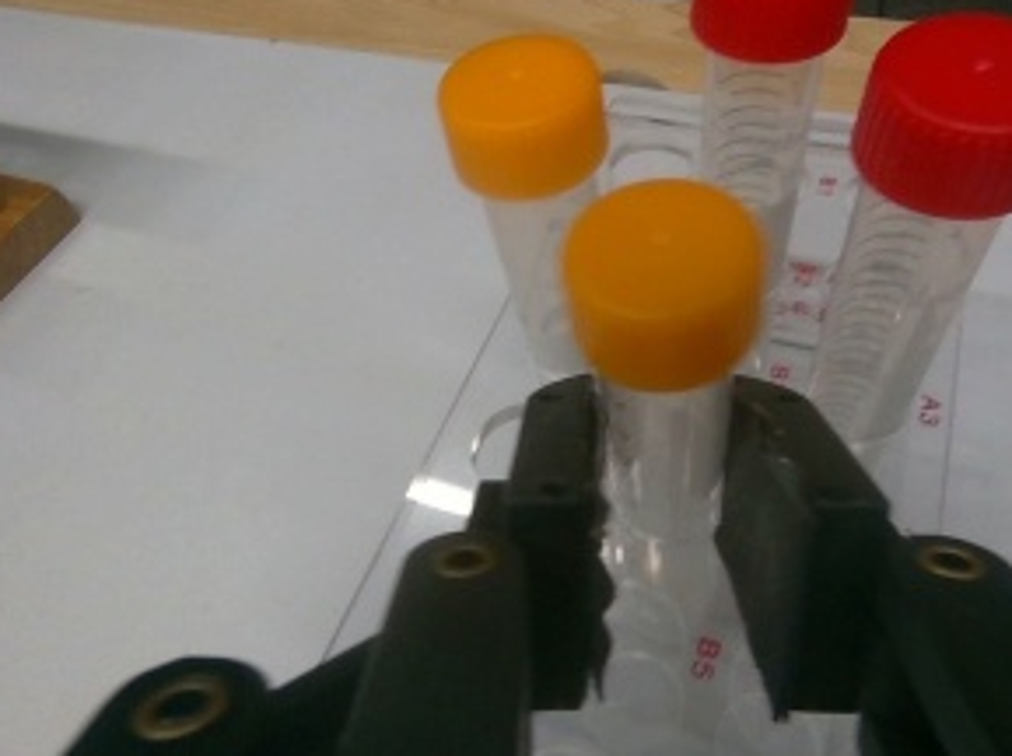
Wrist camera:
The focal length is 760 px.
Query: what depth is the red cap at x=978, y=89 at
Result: ~7.4 centimetres
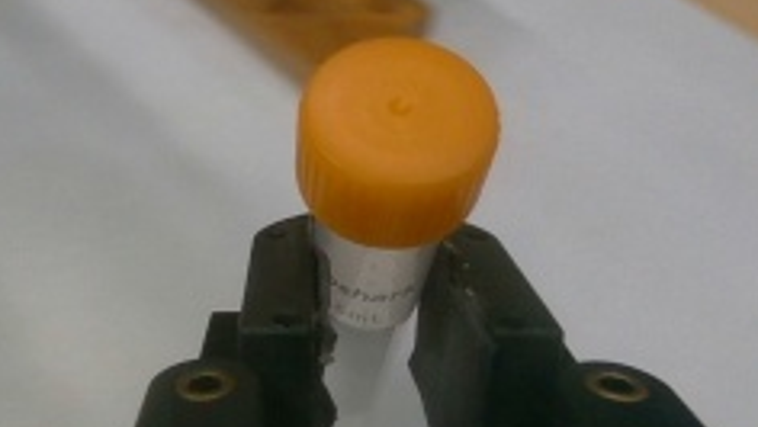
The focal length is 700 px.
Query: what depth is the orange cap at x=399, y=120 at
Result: ~5.9 centimetres
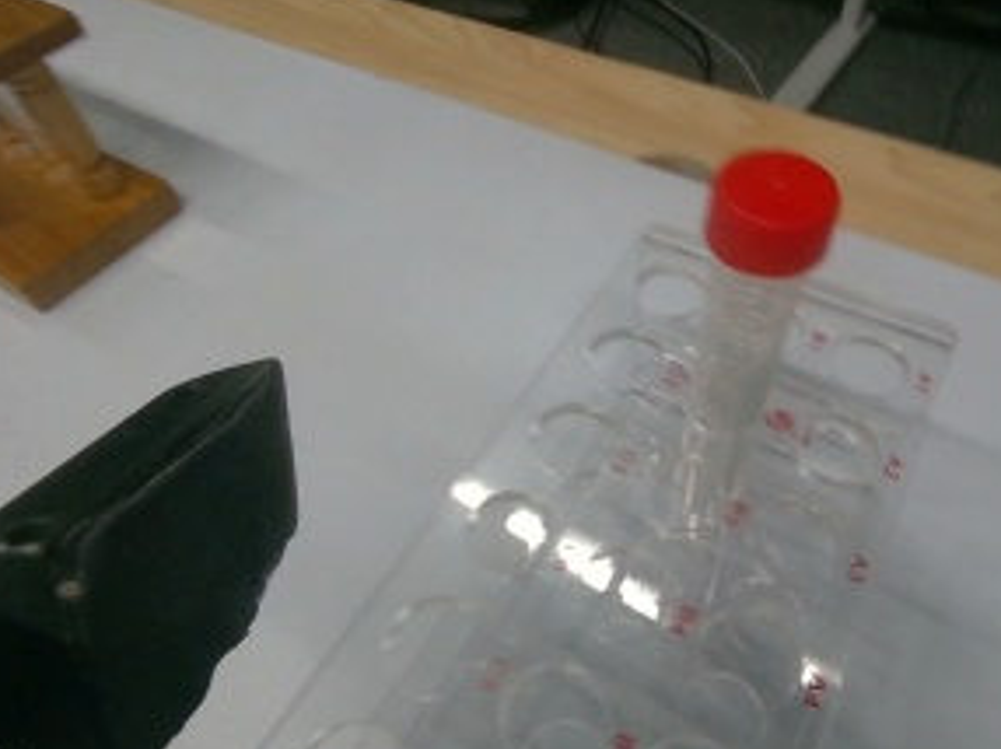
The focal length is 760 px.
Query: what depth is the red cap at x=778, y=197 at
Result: ~11.9 centimetres
